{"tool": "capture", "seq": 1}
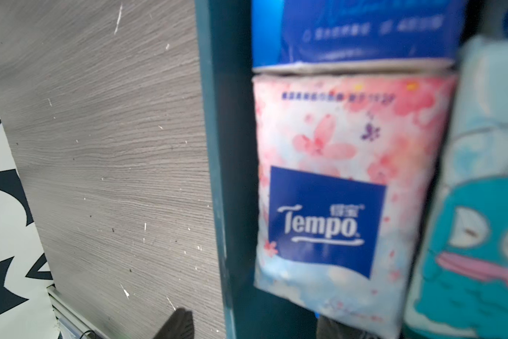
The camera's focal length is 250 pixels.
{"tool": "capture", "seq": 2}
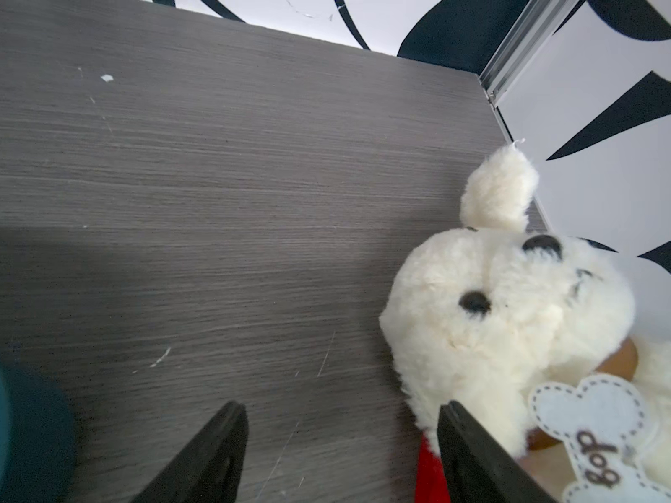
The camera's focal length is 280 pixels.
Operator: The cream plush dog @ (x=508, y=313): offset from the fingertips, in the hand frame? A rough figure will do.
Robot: right 7 cm, up 1 cm, forward 4 cm
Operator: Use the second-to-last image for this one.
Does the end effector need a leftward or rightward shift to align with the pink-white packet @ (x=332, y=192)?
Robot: right
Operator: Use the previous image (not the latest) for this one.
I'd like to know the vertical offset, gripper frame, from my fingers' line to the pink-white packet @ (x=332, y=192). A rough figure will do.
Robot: up 5 cm
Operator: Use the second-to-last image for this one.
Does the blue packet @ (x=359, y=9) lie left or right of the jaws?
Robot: right
